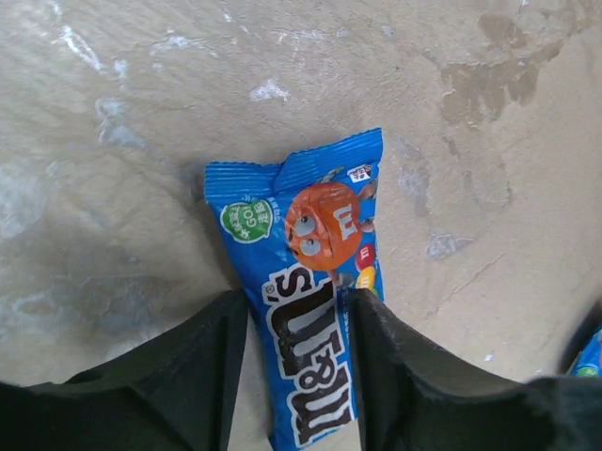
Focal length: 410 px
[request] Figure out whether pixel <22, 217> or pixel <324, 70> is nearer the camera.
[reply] Pixel <22, 217>
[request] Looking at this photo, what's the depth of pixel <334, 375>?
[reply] 0.155 m
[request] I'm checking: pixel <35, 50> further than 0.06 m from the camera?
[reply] Yes
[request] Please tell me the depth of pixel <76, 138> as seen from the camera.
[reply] 0.120 m
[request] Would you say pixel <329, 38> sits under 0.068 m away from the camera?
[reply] No
